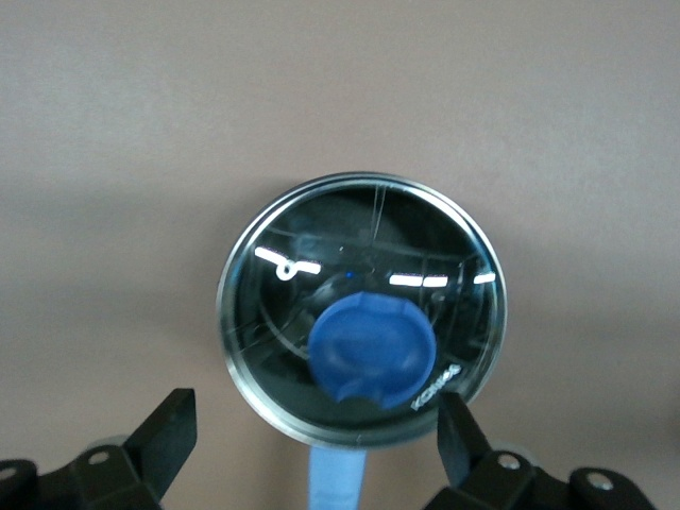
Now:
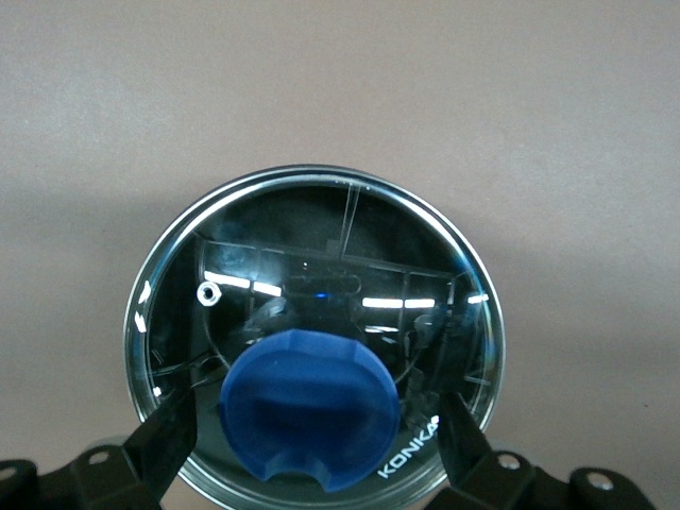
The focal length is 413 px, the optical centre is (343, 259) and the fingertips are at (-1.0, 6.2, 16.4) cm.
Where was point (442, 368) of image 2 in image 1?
[452, 334]
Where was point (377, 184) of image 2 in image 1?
[410, 186]
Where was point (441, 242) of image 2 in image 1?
[459, 231]
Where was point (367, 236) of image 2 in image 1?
[392, 225]
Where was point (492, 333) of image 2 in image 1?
[496, 303]
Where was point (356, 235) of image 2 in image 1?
[383, 225]
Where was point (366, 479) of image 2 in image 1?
[404, 407]
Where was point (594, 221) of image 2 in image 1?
[577, 213]
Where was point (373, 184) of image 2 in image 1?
[406, 186]
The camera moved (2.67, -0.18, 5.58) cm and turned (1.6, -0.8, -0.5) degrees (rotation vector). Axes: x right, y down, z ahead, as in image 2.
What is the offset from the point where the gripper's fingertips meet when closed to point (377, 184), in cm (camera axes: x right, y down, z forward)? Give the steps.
Same point in image 1: (410, 186)
Lens distortion: small
With the camera's turn undone = (410, 186) rotated by (-1.6, 0.8, 0.5) degrees = (416, 198)
Shift in x = 416 − 377 = 39 px
Pixels from centre = 416 − 343 = 73 px
Depth = (focal length × move right − pixels from centre × move ahead) / shift = (413 × 2.67 − 73 × 5.58) / 39 = (1102.71 − 407.34) / 39 = 695.37 / 39 = 17.8 cm
Right of the camera = (x − centre x) × depth / focal length = (377 − 343) × 17.8 / 413 = 1.5 cm
Down from the camera = (y − centre y) × depth / focal length = (184 − 259) × 17.8 / 413 = -3.2 cm
Offset = (right, down, depth) − fingertips = (1.5, -3.2, 17.8) − (-1.0, 6.2, 16.4) = (2.5, -9.4, 1.4) cm
Would the fingertips close on that exact spot? no
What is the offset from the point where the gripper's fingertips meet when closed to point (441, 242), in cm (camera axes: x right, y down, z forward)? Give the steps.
Same point in image 1: (459, 231)
Lens distortion: small
With the camera's turn undone = (459, 231) rotated by (-1.6, 0.8, 0.5) degrees = (465, 244)
Shift in x = 465 − 441 = 24 px
Pixels from centre = 465 − 343 = 122 px
Depth = (focal length × move right − pixels from centre × move ahead) / shift = (413 × 2.67 − 122 × 5.58) / 24 = (1102.71 − 680.76) / 24 = 421.95 / 24 = 17.6 cm
Right of the camera = (x − centre x) × depth / focal length = (441 − 343) × 17.6 / 413 = 4.2 cm
Down from the camera = (y − centre y) × depth / focal length = (242 − 259) × 17.6 / 413 = -0.7 cm
Offset = (right, down, depth) − fingertips = (4.2, -0.7, 17.6) − (-1.0, 6.2, 16.4) = (5.2, -6.9, 1.2) cm
Would the fingertips close on that exact spot? no
